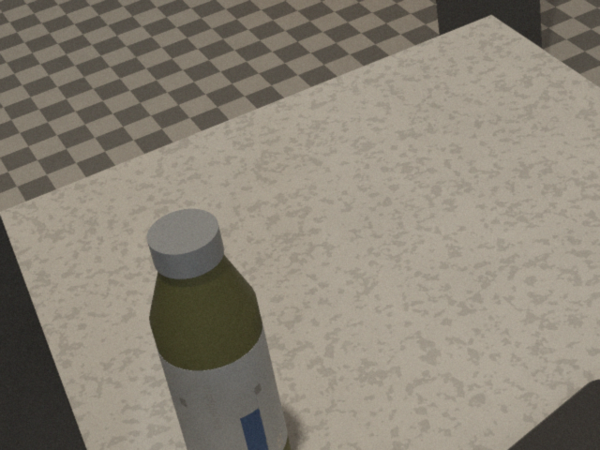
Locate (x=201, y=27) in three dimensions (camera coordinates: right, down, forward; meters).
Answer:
(-0.192, -0.382, 2.514)

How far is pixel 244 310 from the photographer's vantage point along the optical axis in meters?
0.545

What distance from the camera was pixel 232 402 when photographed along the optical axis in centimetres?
56.1

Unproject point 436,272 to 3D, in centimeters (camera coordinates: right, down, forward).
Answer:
(7.4, 2.6, 70.4)

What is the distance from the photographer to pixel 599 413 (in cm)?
59.1

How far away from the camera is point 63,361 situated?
0.693 m

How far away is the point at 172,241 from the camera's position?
0.527 m

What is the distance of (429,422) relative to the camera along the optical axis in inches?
24.35

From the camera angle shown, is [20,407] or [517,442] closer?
[20,407]

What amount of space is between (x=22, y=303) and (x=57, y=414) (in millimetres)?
59

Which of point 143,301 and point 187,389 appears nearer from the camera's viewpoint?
point 187,389

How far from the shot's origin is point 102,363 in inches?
27.03

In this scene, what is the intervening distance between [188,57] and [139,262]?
5.627 feet

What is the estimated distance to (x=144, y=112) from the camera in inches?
90.43

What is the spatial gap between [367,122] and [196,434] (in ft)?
1.020

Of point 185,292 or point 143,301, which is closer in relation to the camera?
point 185,292

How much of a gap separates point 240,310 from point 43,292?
0.232 metres
